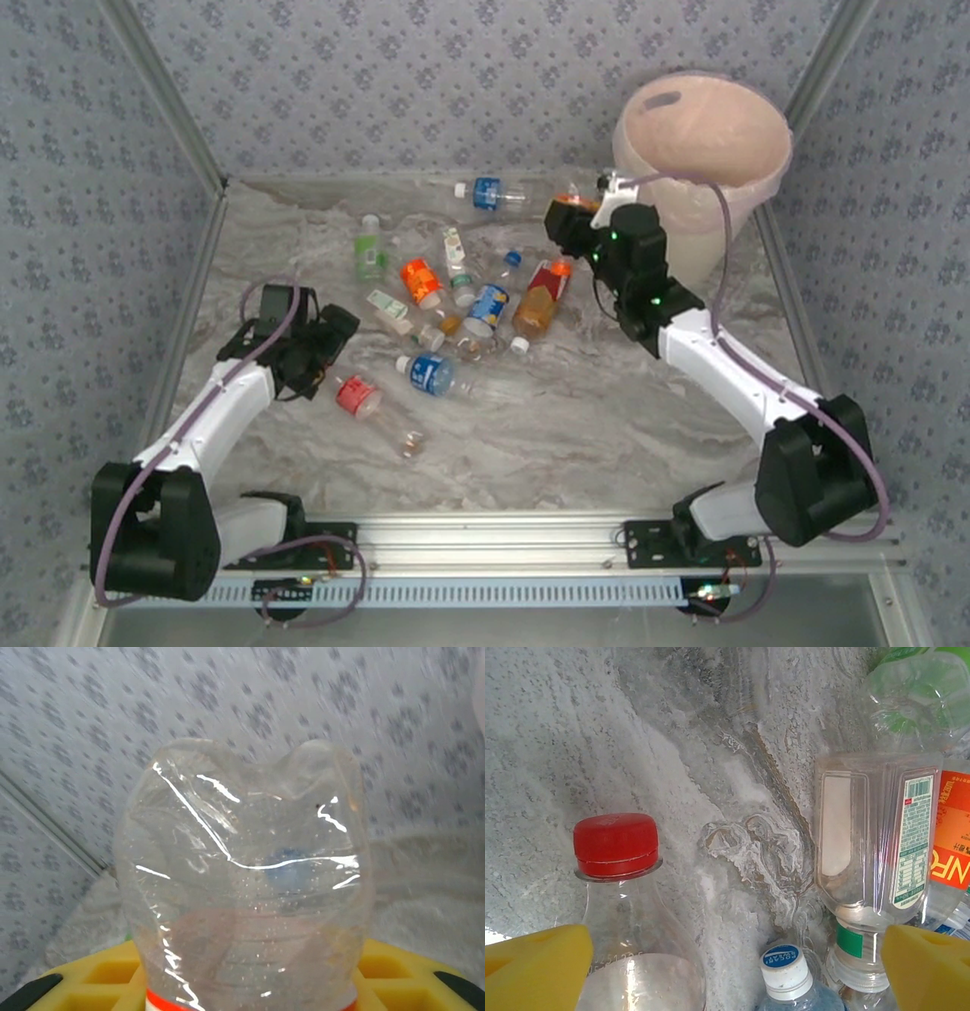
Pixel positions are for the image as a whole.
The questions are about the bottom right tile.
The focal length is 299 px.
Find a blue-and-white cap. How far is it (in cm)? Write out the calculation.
Location: (780, 958)
Edge pixels: (764, 978), (807, 967)
Span in pixels = √((807 − 764)² + (978 − 967)²) = 44 px
True span ≈ 2.8 cm
Distance from the camera = focal length × true span / span in pixels = 299 × 2.8 / 44 = 19.0 cm
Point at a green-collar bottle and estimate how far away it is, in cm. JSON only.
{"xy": [871, 867], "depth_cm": 16.5}
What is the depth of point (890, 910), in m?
0.172
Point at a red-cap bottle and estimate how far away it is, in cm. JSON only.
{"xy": [615, 846], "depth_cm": 10.1}
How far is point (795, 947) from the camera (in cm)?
20.0
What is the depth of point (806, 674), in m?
0.178
